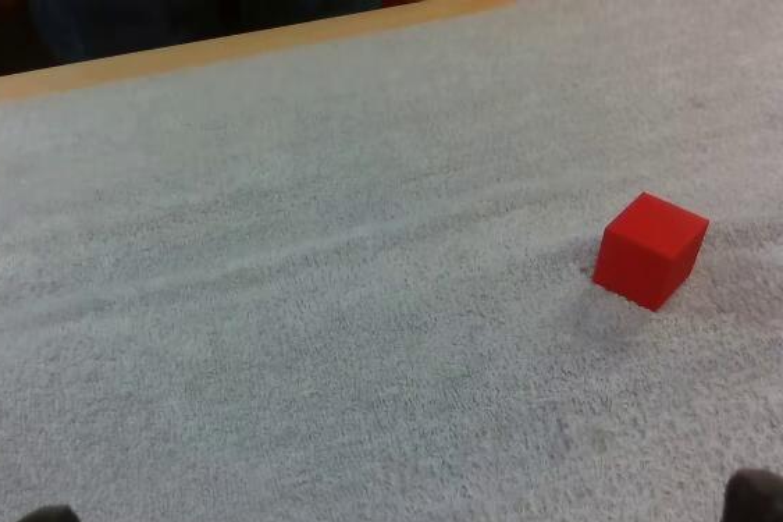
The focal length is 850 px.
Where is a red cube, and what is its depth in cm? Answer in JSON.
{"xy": [647, 249], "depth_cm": 43.4}
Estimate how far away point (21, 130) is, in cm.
63.3
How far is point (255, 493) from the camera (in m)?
0.388
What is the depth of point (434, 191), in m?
0.545
